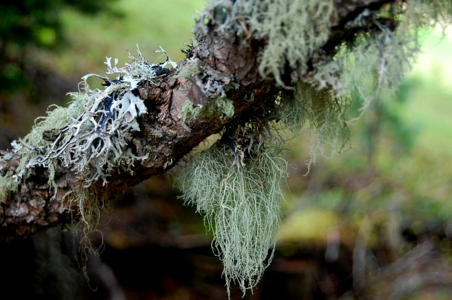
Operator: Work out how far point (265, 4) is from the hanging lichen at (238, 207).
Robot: 0.142 meters
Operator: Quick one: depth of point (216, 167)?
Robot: 0.278 meters
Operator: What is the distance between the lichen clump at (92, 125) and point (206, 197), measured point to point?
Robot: 0.089 meters
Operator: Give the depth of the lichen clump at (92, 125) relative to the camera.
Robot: 0.252 meters
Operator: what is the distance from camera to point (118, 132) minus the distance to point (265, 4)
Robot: 0.057 meters
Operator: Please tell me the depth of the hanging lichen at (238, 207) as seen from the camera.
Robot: 0.278 meters
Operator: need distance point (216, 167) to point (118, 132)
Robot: 0.072 meters
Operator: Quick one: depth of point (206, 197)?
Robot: 0.275 meters
